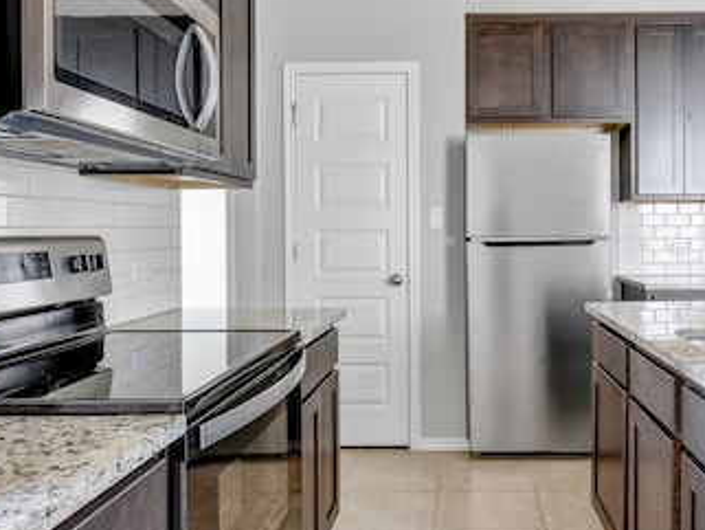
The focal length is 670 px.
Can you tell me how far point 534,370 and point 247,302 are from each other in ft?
5.17

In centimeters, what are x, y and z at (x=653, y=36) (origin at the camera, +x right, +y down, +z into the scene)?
(177, -135, 361)

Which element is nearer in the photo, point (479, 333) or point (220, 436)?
point (220, 436)

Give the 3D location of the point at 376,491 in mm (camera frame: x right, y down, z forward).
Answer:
(131, 1003, 3114)

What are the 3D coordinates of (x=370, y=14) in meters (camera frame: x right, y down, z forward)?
(0.10, -1.36, 3.54)

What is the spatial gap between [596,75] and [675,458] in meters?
2.71

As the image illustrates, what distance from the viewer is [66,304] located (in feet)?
6.26

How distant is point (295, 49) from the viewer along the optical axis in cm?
362

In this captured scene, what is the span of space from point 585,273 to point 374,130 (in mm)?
1355

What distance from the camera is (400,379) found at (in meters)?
3.64

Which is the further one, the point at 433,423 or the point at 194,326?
the point at 433,423

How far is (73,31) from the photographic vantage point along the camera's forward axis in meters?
1.26

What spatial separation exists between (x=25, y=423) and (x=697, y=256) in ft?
12.7

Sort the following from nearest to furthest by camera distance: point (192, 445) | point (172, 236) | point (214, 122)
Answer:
1. point (192, 445)
2. point (214, 122)
3. point (172, 236)

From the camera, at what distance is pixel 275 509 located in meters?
1.68

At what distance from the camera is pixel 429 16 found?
3.48 meters

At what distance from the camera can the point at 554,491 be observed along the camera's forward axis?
9.82ft

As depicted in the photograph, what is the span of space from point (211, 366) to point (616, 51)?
318 cm

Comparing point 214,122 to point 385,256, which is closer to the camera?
point 214,122

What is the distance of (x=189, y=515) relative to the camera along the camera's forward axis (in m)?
1.19

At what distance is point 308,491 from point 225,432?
2.89ft

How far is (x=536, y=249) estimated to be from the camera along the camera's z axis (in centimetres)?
336

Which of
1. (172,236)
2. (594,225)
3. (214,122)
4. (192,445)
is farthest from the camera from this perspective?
(594,225)
